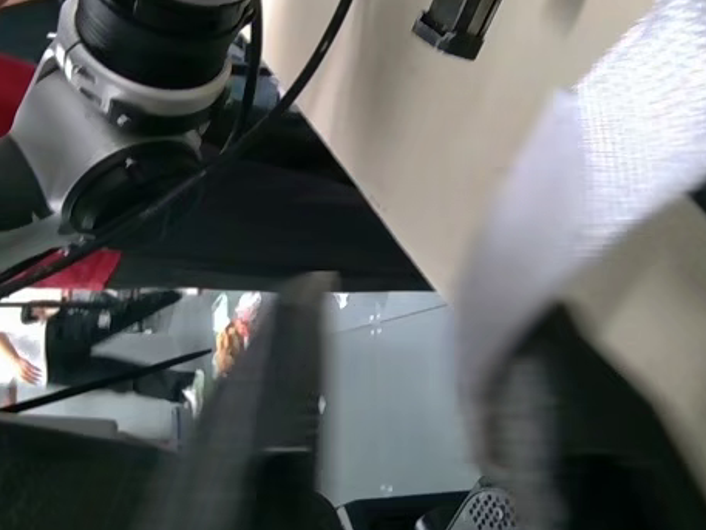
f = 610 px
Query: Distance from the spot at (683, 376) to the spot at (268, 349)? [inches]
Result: roughly 3.7 inches
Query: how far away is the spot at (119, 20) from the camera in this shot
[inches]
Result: roughly 7.9 inches
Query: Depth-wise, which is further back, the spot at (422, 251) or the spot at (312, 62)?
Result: the spot at (312, 62)
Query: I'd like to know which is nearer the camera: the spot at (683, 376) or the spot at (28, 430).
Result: the spot at (683, 376)
